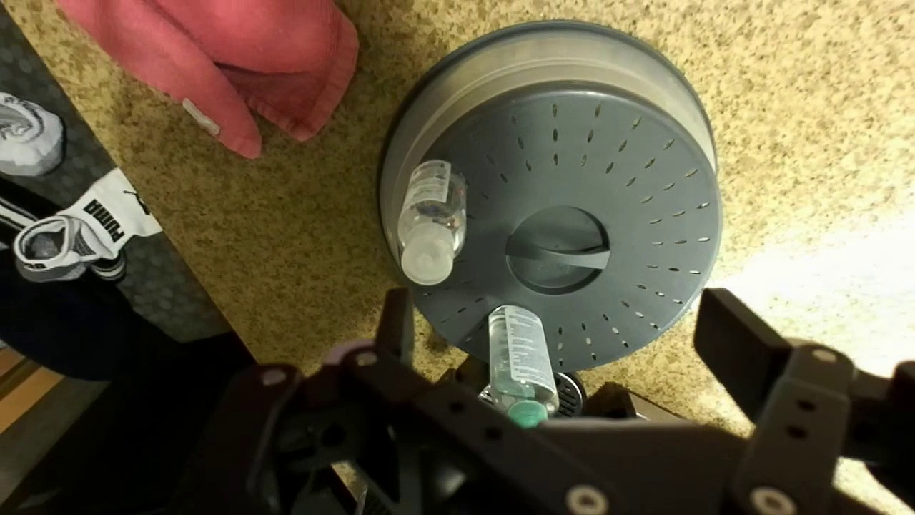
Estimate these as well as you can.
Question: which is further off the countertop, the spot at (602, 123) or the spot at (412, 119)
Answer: The spot at (602, 123)

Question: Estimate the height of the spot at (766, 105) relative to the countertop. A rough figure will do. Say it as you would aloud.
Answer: Zero inches

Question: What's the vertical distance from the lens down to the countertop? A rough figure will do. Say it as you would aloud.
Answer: Fifteen inches

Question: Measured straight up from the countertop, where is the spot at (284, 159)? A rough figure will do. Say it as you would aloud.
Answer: Zero inches

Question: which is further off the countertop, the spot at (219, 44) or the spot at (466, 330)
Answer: The spot at (466, 330)

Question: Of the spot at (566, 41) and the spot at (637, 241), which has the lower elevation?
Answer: The spot at (566, 41)

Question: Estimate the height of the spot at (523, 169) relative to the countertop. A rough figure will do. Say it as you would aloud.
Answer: Three inches

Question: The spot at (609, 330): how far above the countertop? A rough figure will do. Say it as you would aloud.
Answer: Three inches

